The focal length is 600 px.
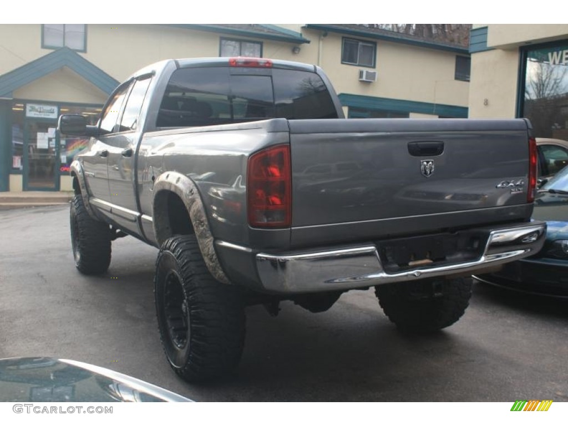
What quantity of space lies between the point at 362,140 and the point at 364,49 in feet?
66.8

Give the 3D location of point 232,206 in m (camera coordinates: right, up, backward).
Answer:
(-0.27, 0.04, -3.14)

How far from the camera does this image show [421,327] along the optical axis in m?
4.64

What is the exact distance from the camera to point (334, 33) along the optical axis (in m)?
21.7

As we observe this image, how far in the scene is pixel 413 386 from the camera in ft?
12.3

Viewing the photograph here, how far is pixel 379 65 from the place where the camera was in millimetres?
22766

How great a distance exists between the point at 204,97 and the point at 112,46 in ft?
48.2

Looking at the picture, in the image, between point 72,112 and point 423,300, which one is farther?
point 72,112

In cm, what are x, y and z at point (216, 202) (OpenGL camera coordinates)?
(-37, 6, -330)

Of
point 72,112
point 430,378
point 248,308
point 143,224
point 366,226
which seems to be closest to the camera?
point 366,226

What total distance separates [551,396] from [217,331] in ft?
6.63

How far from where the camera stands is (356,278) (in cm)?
303

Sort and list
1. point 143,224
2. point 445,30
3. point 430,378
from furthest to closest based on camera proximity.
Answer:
point 445,30 → point 143,224 → point 430,378

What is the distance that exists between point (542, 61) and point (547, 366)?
9082mm

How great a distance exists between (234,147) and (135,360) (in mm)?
1888

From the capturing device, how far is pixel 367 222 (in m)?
3.16

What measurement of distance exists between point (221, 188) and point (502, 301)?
3.63 metres

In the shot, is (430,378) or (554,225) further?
(554,225)

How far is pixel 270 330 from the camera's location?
4.93 m

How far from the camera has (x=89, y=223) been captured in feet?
21.0

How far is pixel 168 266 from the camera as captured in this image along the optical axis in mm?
3812

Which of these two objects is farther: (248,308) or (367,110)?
(367,110)

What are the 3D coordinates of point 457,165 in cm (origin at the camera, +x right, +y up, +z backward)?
(99, 27, -343)
